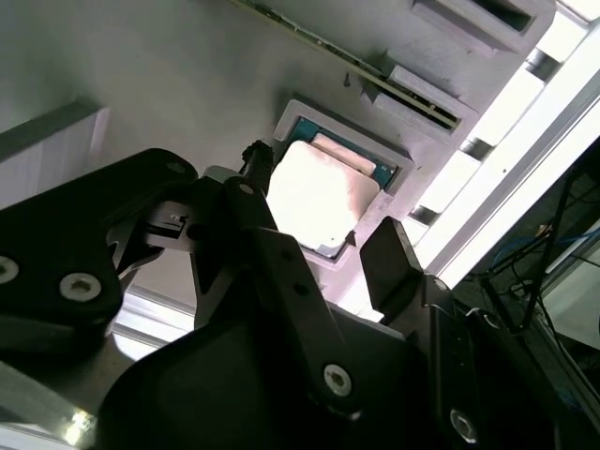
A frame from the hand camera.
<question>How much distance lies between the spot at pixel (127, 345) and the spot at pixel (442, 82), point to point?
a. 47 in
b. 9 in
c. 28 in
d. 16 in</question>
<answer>b</answer>
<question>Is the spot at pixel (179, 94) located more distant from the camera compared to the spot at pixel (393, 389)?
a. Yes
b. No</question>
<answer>a</answer>
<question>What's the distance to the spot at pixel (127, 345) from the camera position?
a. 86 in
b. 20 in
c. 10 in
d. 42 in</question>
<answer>c</answer>
